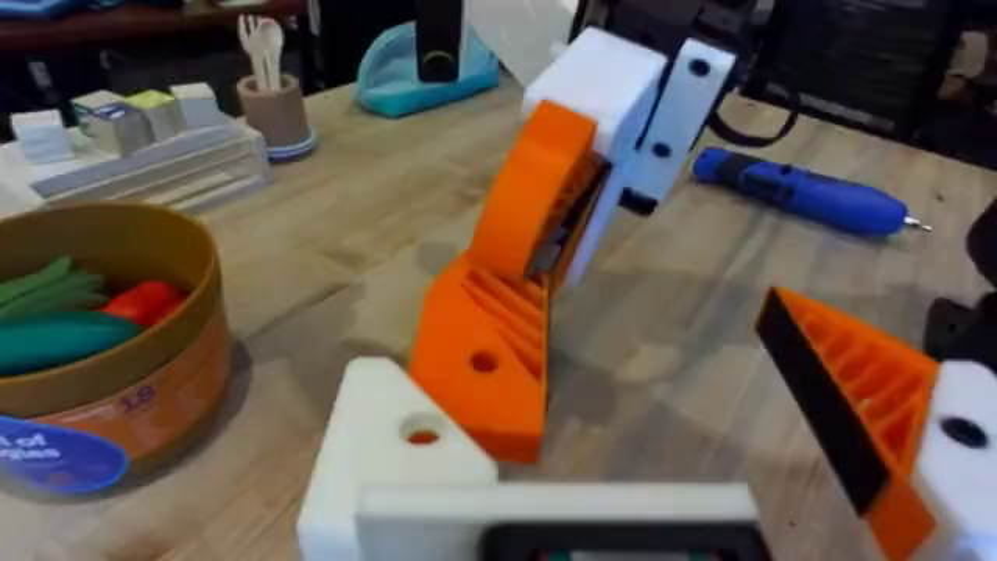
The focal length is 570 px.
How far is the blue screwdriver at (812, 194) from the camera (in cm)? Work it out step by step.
Real size ≈ 4.2 cm
Opposite edges: (805, 216), (819, 175)
Size in pixels = √((819 − 805)² + (216 − 175)²) = 43 px
Depth = focal length × real size ÷ size in pixels = 570 × 4.2 ÷ 43 = 55.7 cm
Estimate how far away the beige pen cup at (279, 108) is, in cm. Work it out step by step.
Real size ≈ 5.6 cm
Opposite edges: (245, 116), (303, 104)
Size in pixels = √((303 − 245)² + (116 − 104)²) = 59 px
Depth = focal length × real size ÷ size in pixels = 570 × 5.6 ÷ 59 = 54.1 cm
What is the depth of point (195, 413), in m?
0.30
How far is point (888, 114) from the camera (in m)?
1.43
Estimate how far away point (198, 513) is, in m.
0.29
